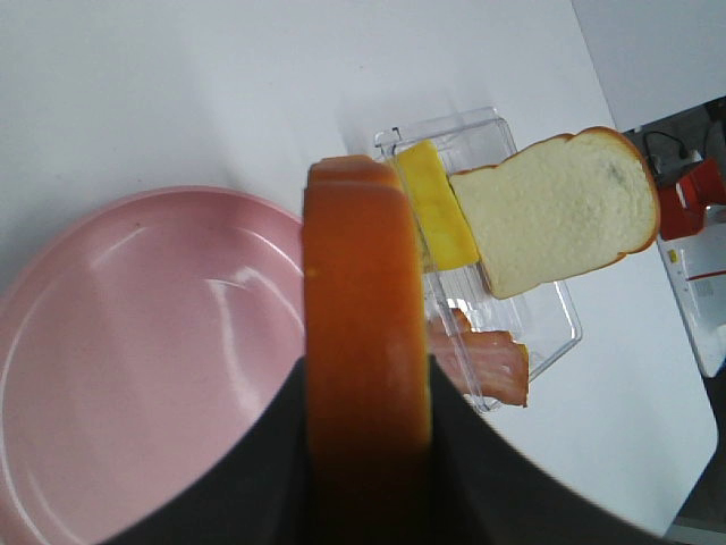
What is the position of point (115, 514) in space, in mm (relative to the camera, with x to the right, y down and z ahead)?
(-114, 123, 261)

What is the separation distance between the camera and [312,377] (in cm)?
8.0

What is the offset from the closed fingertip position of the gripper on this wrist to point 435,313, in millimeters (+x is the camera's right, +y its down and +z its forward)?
(49, 12, 252)

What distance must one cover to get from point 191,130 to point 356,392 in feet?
0.939

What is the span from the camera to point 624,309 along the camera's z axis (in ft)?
1.951

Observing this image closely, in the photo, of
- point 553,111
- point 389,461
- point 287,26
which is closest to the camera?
point 389,461

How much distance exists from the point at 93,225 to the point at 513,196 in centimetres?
29.1

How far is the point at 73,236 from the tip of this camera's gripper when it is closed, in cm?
19.3

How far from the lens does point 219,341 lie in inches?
12.20

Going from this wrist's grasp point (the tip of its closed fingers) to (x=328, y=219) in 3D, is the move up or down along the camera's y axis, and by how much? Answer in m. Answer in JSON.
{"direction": "up", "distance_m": 0.036}

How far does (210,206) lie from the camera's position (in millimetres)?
305

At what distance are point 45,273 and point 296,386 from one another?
0.663 feet

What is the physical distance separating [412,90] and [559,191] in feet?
0.474

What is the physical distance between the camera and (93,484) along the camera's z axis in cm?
25.9

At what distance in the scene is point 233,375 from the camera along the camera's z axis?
0.310m

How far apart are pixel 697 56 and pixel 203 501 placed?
0.676 meters

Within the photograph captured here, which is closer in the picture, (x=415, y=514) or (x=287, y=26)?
(x=415, y=514)

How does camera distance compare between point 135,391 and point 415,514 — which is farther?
point 135,391

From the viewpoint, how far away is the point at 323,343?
0.081m

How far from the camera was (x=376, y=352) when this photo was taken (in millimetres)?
81

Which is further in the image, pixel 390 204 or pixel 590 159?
pixel 590 159

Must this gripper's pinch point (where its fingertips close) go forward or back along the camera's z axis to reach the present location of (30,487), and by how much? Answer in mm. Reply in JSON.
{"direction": "forward", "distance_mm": 118}

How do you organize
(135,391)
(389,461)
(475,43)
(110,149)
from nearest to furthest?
(389,461) → (135,391) → (110,149) → (475,43)

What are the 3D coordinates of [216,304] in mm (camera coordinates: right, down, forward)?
(-81, 32, 312)

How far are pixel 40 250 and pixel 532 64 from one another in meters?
0.499

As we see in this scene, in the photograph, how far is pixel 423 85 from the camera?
18.51 inches

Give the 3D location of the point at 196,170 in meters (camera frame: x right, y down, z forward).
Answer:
(-0.096, -0.045, 0.329)
